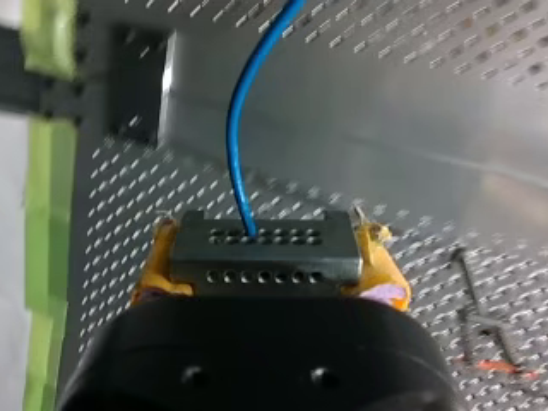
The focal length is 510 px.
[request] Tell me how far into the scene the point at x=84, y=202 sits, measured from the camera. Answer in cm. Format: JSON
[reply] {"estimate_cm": 54.6}
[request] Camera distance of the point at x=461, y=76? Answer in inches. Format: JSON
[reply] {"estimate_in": 16.7}
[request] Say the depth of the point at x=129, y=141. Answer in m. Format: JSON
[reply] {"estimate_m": 0.509}
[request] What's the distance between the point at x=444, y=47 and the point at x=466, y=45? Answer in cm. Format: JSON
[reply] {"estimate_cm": 1.7}
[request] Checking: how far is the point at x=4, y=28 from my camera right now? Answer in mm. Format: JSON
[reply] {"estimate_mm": 514}
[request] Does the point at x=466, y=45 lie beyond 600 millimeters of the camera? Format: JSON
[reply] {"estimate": false}
